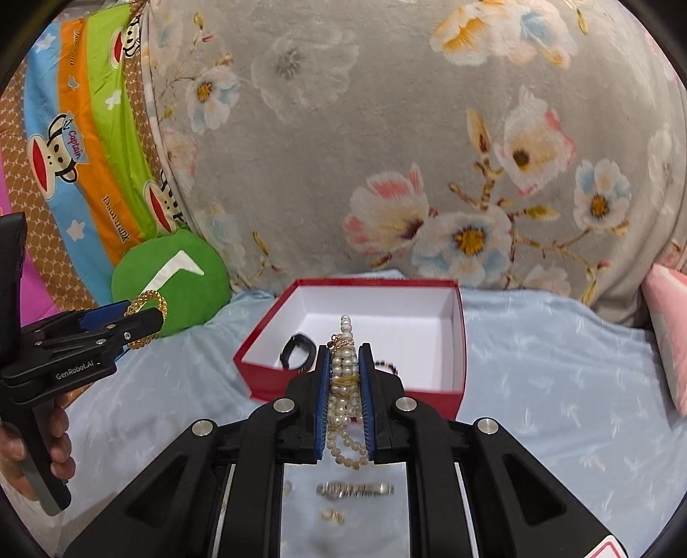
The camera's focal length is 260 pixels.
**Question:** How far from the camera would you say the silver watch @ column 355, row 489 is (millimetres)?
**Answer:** 247 mm.

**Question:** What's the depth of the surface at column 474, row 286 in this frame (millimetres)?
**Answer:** 548 mm.

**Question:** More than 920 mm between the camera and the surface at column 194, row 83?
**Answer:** No.

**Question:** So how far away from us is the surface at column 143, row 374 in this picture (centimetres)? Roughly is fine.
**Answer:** 45 cm.

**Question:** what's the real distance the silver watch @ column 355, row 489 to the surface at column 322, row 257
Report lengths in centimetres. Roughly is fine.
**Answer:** 48 cm.

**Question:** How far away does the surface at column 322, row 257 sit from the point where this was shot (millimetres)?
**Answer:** 612 mm.

